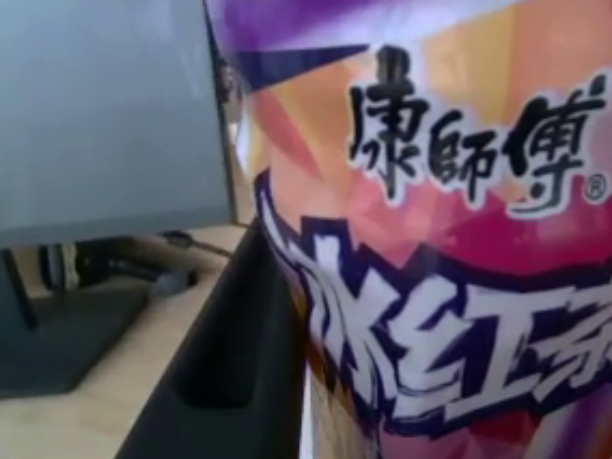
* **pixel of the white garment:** not in frame
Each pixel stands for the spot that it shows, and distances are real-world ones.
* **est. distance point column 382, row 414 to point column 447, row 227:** 1 inch
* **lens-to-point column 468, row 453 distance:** 3 inches
